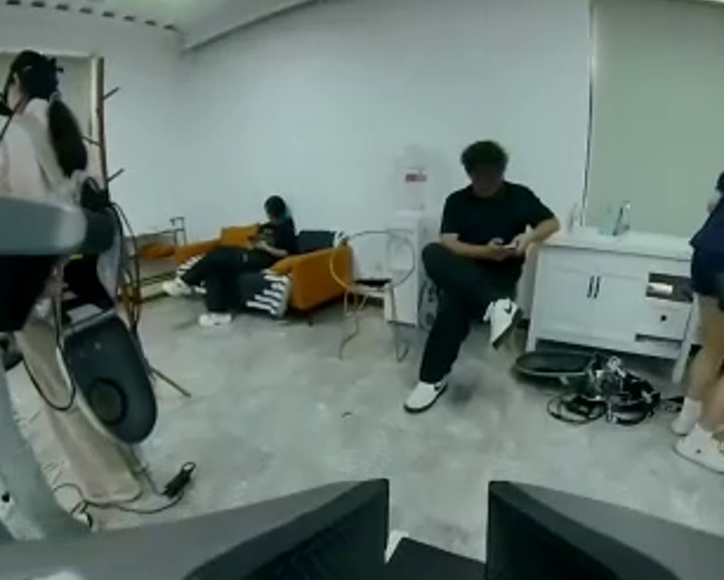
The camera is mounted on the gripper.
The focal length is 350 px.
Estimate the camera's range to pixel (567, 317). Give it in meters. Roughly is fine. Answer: Pixel (567, 317) sits about 1.9 meters away.
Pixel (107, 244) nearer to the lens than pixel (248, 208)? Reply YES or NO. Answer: YES
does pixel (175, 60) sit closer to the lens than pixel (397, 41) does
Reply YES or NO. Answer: NO
